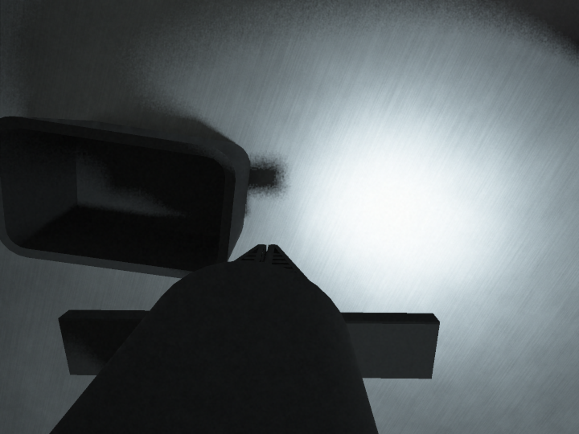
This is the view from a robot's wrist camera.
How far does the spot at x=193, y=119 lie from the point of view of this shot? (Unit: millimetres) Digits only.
215
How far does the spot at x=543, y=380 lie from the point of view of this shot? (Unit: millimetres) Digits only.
275
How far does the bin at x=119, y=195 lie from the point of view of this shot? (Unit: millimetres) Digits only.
226
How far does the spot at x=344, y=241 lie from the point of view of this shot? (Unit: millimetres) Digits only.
239
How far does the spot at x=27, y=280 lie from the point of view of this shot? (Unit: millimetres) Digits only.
248
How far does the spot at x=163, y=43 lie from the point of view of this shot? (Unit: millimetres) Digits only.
202
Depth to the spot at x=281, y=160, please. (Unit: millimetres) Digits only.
222
